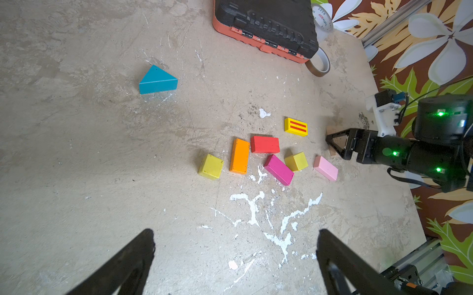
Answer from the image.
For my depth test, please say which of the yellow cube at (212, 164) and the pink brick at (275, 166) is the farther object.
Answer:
pink brick
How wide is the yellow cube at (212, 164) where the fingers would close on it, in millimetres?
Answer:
34
